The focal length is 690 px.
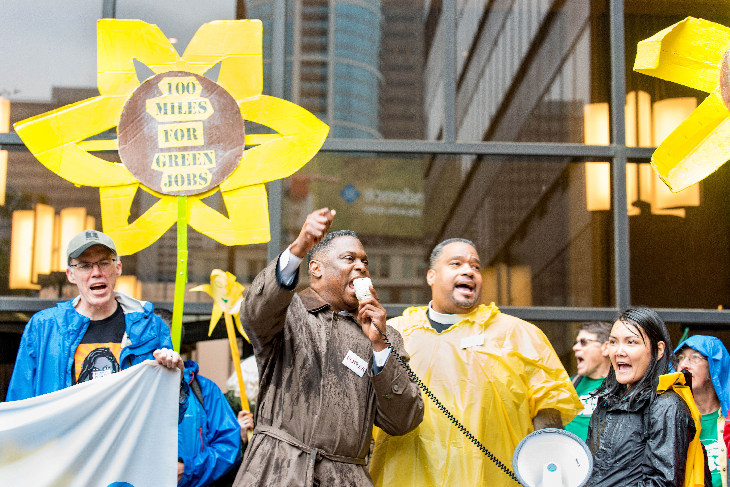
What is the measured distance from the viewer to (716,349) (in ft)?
12.8

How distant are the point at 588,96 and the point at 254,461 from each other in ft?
14.2

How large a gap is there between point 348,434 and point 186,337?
8.05 feet

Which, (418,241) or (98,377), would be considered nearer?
(98,377)

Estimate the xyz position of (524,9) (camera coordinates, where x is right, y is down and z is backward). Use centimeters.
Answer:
(146, -215, -630)

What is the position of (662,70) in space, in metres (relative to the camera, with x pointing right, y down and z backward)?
(1.41, -0.82, -3.25)

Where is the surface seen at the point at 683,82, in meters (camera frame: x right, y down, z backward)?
(1.51, -0.77, -3.26)

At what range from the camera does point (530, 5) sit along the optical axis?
629 cm

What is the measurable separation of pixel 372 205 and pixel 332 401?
3.20m

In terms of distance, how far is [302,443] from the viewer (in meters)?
2.80

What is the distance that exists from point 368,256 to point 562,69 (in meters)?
2.40

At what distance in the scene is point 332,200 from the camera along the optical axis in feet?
19.0

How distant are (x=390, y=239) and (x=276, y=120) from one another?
8.35ft

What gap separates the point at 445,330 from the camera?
3.68 meters

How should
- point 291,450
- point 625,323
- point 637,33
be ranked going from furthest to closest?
1. point 637,33
2. point 625,323
3. point 291,450

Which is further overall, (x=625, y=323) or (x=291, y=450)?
(x=625, y=323)

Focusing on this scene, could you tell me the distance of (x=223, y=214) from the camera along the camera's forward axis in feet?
14.9

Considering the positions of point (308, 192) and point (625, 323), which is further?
point (308, 192)

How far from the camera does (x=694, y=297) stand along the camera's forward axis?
17.3 ft

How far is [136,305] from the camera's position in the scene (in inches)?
139

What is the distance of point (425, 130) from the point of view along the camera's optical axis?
5812 mm

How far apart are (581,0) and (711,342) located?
325 centimetres

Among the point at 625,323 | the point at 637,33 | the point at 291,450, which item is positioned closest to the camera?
the point at 291,450
